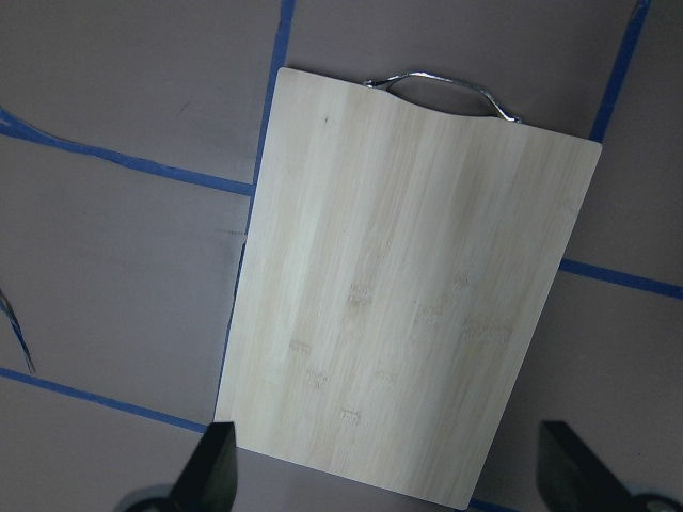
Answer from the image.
Taking depth into account, point [513, 484] and point [232, 324] are 29 cm apart.
Looking through the camera, point [232, 324] is about 43 cm away.
Of point [539, 485] and point [100, 237], the more remote from the camera is point [100, 237].
The depth at point [513, 484] is 44 cm.
From where the picture was taken, point [249, 404] is about 44 cm away.
The estimated depth of point [536, 334] from the camera is 41 cm.
The image puts point [603, 182] at a depth of 37 cm.
